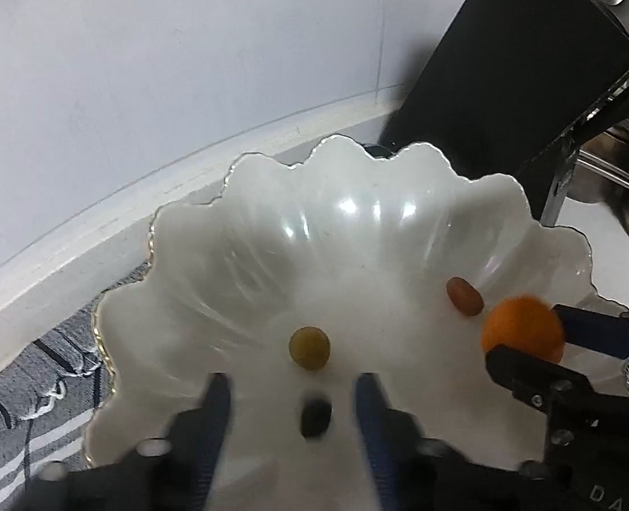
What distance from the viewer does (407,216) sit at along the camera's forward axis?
0.760ft

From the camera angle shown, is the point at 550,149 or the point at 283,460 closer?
the point at 283,460

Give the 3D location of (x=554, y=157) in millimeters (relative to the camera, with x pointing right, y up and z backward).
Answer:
(158, 68, -187)

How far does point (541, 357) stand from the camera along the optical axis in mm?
128

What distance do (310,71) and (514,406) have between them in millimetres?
273

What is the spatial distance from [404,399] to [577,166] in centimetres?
31.9

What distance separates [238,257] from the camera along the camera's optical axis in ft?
0.66

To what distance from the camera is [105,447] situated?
0.333ft

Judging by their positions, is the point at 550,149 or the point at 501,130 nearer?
the point at 550,149

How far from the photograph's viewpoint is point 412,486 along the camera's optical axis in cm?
6.8

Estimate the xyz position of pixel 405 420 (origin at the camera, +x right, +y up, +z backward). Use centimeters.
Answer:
(2.6, -4.5, -8.8)

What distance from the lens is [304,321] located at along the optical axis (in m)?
0.21

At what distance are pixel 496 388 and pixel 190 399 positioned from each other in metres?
0.17

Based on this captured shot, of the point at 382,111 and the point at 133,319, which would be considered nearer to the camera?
the point at 133,319

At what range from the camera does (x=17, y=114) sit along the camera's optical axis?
128 millimetres

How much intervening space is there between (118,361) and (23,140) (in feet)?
0.45

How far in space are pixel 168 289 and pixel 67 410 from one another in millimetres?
112

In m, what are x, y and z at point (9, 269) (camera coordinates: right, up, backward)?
(-0.203, -0.003, -0.171)

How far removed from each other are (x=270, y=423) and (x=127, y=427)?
7.5 centimetres

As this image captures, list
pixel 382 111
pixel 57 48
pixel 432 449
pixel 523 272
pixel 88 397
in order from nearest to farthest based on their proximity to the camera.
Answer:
pixel 432 449 → pixel 57 48 → pixel 88 397 → pixel 523 272 → pixel 382 111

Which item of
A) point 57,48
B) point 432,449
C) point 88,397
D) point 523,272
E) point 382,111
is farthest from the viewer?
point 382,111

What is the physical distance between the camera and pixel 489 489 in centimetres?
6.1

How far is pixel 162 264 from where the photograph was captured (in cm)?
17.0
